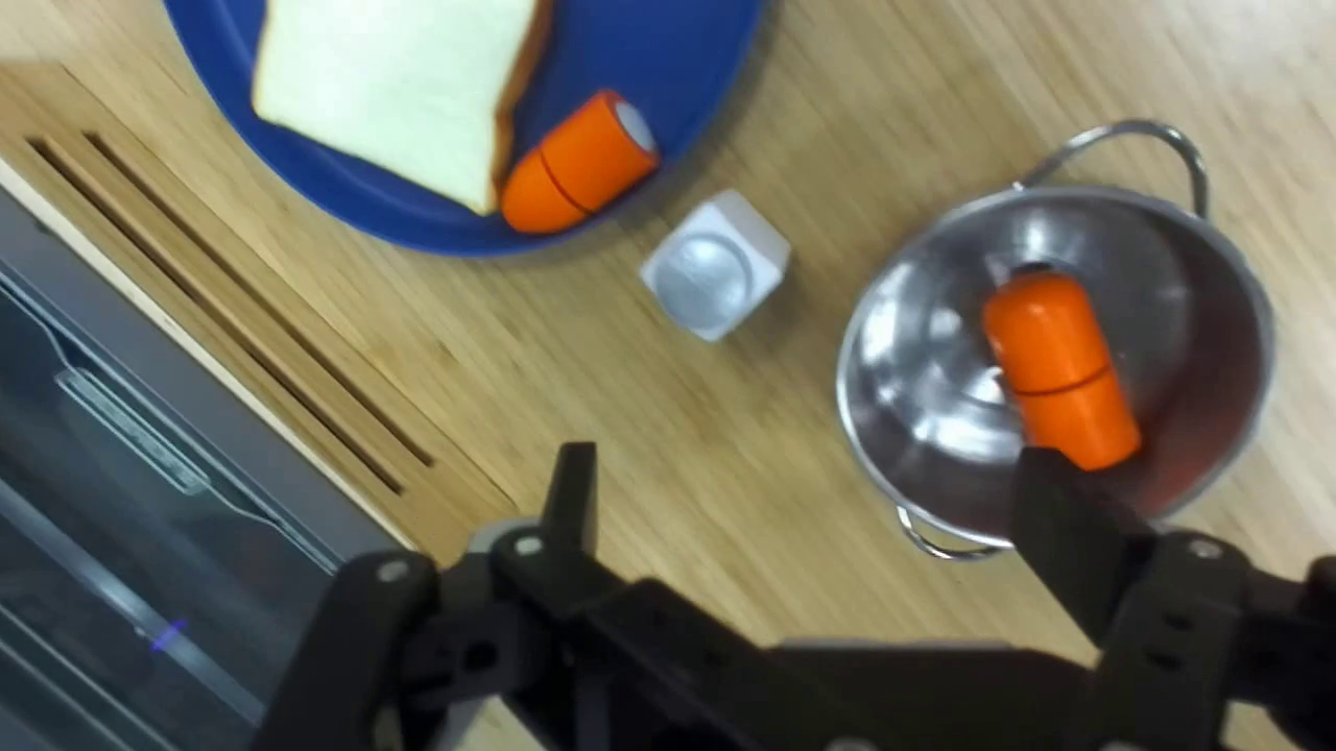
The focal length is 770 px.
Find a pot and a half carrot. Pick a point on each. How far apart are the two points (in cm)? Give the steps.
Pot: at (1201, 345), depth: about 24.9 cm
Half carrot: at (1059, 364), depth: about 25.0 cm
Gap across the image: about 4.6 cm
Depth gap = 25.0 - 24.9 = 0.1 cm
Straight-line distance = sqrt(gap across the image^2 + depth gap^2) = sqrt(4.6^2 + 0.1^2) = 4.6 cm
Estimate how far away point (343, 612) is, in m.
0.098
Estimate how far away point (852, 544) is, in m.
0.338
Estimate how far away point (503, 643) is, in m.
0.114
